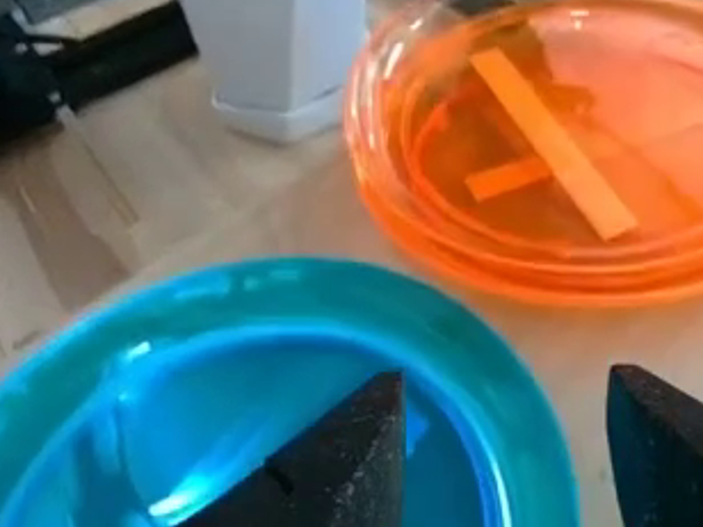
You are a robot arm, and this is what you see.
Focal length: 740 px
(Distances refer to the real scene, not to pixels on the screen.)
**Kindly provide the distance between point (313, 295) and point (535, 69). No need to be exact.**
Around 0.13m

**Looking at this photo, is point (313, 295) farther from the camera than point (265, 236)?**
Nope

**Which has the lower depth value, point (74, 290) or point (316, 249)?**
Point (316, 249)

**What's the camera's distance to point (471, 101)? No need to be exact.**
Around 0.27m

